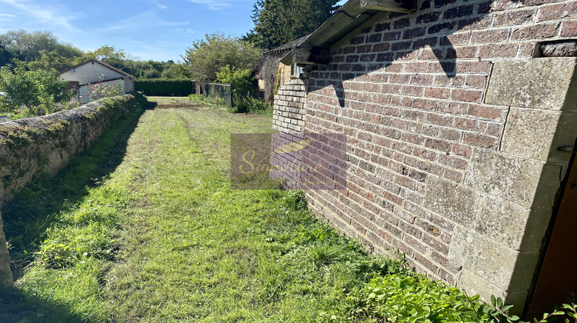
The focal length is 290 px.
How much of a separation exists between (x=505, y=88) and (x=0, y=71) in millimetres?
15640

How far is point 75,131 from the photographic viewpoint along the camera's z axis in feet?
24.4

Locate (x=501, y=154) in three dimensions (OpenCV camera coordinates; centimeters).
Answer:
(154, -5, 207)

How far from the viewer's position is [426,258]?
8.76 feet

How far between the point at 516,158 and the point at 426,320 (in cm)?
129

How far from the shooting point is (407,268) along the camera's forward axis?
2883 millimetres

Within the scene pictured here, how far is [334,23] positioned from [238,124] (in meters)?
11.6

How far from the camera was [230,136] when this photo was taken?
11.6 m

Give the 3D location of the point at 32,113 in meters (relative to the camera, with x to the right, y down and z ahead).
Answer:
(-9.13, -1.72, 10.26)

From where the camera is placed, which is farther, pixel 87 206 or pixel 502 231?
pixel 87 206

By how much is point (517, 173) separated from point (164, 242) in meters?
3.96

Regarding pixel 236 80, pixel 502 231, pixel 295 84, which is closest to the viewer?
pixel 502 231

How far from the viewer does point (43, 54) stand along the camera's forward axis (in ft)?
181

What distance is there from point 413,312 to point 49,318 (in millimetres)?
3048

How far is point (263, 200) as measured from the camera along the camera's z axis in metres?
5.22

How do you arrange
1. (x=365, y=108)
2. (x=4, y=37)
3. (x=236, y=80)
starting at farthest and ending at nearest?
(x=4, y=37) → (x=236, y=80) → (x=365, y=108)

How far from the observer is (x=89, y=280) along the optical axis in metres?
3.06

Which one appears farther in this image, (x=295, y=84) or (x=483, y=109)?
(x=295, y=84)

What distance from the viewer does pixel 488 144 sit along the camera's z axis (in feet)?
7.09

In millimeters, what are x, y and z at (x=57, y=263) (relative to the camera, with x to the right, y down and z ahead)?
(-2675, 1179, 3326)

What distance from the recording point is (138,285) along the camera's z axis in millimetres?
3107

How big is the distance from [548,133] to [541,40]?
2.01 ft
